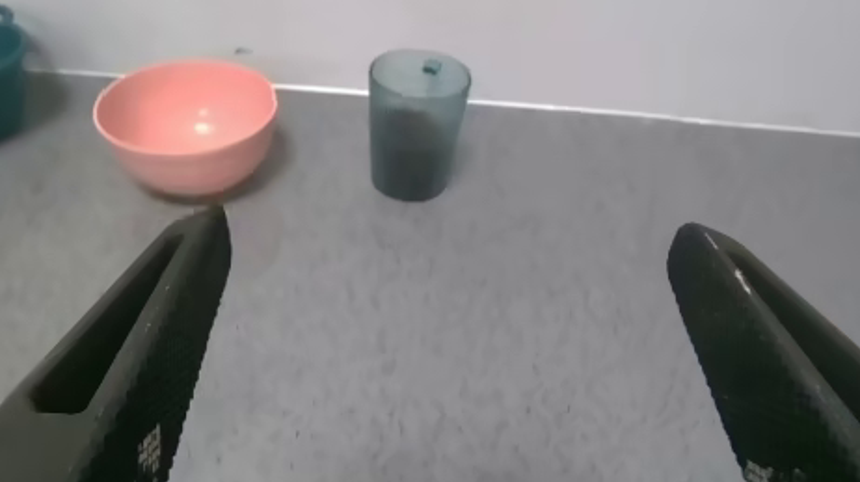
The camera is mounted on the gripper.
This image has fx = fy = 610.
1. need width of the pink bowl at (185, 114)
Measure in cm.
Approximately 14.2 cm
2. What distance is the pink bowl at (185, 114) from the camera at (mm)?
Approximately 564 mm
